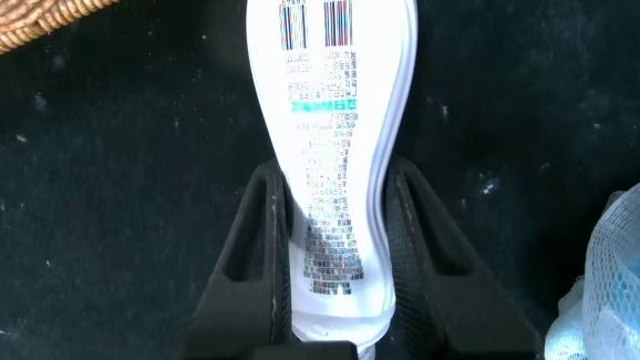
Would you say pixel [328, 156] lies more than 18 cm from where the camera is?
A: Yes
B: No
-> B
Estimate how far from the lens the white tube at [332, 148] is.
A: 47.1 cm
B: 10.2 cm
C: 4.8 cm
D: 22.0 cm
-> B
What distance is pixel [167, 30] from the camera at?
A: 26.1 cm
B: 57.3 cm
C: 125.7 cm
D: 11.9 cm
-> D
